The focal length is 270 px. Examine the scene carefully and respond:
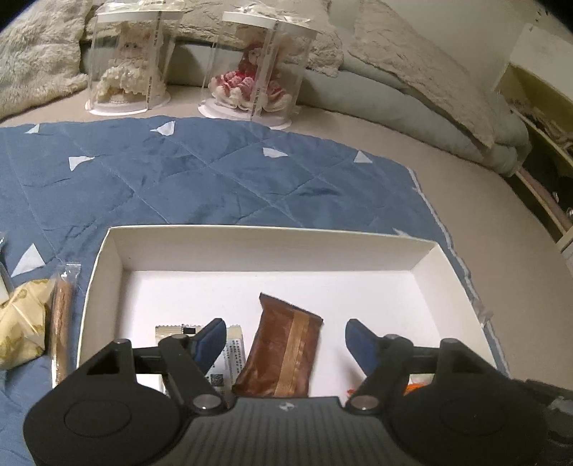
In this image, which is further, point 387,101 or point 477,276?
point 387,101

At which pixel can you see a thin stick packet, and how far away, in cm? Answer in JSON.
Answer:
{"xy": [63, 323], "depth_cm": 14.9}

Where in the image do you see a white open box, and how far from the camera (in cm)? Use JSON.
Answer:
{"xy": [251, 247], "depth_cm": 21.6}

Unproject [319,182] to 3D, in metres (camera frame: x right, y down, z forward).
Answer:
(0.046, -0.108, 0.354)

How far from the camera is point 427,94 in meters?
0.662

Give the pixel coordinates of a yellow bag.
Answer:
[22,323]

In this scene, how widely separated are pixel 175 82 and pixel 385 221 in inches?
23.67

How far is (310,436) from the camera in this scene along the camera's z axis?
0.050 m

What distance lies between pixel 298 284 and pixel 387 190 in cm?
26.4

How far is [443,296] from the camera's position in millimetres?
258

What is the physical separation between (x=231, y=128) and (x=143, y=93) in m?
0.240

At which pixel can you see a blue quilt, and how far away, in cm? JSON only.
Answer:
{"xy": [179, 179], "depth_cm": 27.8}

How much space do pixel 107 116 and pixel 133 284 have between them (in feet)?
1.370

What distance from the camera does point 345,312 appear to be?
23.9cm

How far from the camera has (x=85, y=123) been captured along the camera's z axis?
0.303 metres

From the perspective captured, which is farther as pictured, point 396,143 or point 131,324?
point 396,143

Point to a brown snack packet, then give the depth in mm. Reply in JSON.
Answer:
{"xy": [283, 355], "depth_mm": 184}

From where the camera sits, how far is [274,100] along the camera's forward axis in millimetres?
445

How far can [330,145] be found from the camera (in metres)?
0.433

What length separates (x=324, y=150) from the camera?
16.33 inches

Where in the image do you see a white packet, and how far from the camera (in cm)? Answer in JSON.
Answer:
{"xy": [231, 353], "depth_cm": 18.1}

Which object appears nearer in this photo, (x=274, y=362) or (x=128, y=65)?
(x=274, y=362)

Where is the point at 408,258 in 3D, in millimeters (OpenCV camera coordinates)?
(140, -4, 283)
